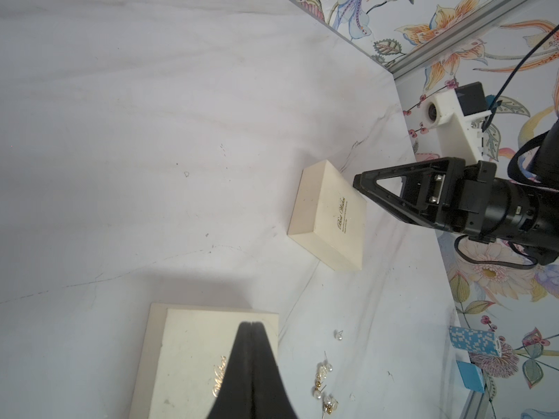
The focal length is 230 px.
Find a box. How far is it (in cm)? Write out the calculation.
Pixel: (329, 205)
Edge pixels: (323, 261), (332, 165)
Size in the image = √((332 - 323)² + (261 - 165)²) = 96 px
Actual size ≈ 10.6 cm
Depth = focal length · actual size / size in the image = 230 · 10.6 / 96 = 25.4 cm
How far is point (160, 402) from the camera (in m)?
0.125
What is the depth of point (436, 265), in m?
0.513
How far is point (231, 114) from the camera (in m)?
0.247
